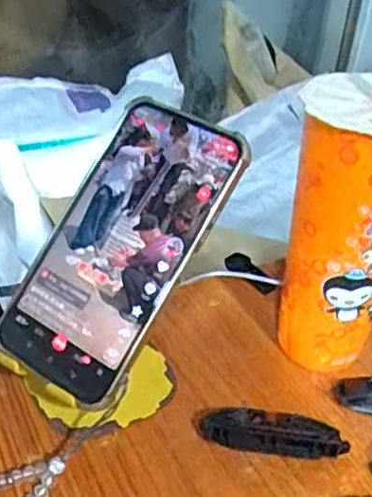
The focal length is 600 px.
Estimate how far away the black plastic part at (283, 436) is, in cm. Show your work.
Edges: (196, 423), (349, 443)
True span ≈ 9.1 cm
Apparent span = √((349 - 196)² + (443 - 423)²) = 154 px
Distance from the camera = focal length · true span / apparent span = 600 · 9.1 / 154 = 35.5 cm
